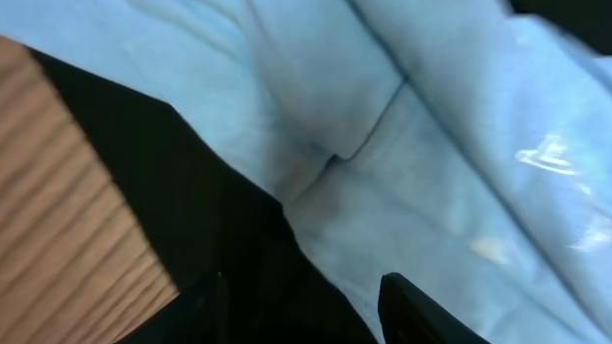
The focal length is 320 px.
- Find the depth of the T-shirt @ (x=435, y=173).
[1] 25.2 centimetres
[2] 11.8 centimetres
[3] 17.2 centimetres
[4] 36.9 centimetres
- [2]
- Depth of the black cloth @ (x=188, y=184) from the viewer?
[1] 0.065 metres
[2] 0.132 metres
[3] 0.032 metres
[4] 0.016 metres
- [2]
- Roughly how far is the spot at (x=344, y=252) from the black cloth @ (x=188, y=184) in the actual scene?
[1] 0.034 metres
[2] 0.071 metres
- [2]
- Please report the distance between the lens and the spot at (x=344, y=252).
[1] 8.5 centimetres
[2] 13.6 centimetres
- [2]
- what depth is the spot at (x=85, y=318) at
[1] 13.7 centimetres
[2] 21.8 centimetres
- [1]
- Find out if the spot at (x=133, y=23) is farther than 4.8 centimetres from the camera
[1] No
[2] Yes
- [2]
